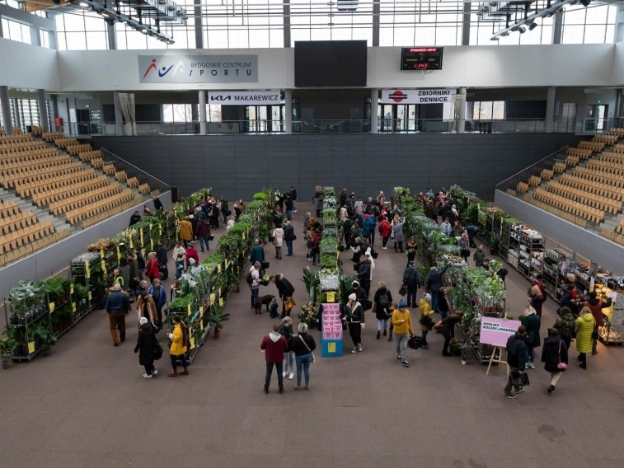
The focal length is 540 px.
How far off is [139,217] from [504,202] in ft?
59.5

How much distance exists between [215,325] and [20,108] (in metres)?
30.7

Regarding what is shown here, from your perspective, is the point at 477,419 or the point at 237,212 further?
the point at 237,212

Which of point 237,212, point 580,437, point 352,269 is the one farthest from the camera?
point 237,212

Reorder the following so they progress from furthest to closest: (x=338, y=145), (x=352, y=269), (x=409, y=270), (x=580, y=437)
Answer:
(x=338, y=145)
(x=352, y=269)
(x=409, y=270)
(x=580, y=437)

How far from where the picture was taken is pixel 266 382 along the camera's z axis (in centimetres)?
926

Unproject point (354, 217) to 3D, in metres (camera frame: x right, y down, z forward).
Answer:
(1.69, -0.65, 21.58)

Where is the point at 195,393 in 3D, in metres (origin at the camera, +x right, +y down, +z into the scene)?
(-2.02, 2.77, 9.36)

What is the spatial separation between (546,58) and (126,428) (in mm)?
27152

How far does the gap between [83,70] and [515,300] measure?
81.4ft

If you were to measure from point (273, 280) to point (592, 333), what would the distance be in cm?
854

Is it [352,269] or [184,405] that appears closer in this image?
[184,405]

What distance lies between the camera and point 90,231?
769 inches

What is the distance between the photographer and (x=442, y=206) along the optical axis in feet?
74.9

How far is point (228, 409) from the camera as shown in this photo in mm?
8801

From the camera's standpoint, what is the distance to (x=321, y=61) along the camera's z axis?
90.2 ft

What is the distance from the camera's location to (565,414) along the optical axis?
28.2 ft

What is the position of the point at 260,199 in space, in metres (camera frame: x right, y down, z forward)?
(-2.15, -1.44, 22.71)

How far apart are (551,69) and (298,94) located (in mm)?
13686

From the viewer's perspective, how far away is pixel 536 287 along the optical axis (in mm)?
11732

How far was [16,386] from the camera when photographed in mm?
9655

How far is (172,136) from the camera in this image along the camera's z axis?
29064 millimetres

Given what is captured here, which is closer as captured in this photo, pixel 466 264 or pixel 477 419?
pixel 477 419
